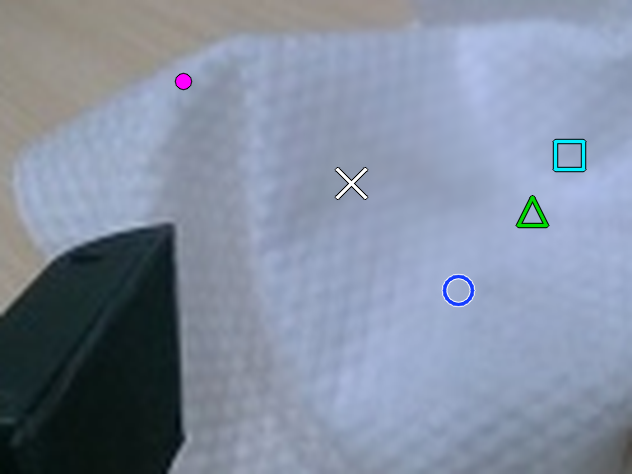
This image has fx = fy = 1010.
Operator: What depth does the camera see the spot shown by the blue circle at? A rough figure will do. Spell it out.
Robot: sixteen centimetres
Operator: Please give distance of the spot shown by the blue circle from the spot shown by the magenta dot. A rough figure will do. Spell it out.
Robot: five centimetres
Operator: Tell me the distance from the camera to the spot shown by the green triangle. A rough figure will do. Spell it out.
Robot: sixteen centimetres
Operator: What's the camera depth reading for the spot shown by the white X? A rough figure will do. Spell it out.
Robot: sixteen centimetres
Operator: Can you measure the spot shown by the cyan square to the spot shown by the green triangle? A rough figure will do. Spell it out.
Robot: one centimetre
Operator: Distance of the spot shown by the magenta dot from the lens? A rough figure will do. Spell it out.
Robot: fifteen centimetres
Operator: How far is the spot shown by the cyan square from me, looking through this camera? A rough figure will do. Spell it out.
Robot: sixteen centimetres
